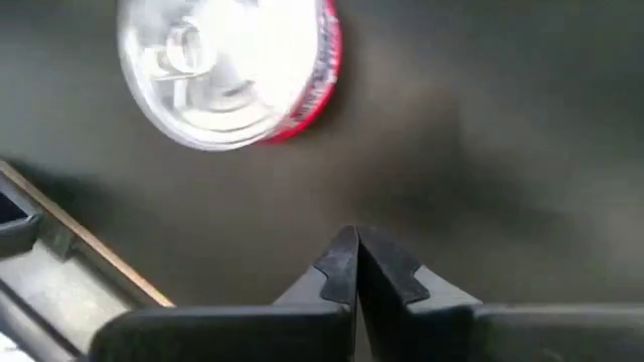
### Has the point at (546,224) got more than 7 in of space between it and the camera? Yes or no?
no

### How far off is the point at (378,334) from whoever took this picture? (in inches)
3.0

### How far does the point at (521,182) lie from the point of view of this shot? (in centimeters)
12.9

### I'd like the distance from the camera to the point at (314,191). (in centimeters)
15.6

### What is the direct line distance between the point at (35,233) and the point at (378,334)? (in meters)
0.238

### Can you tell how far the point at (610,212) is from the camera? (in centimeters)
12.2

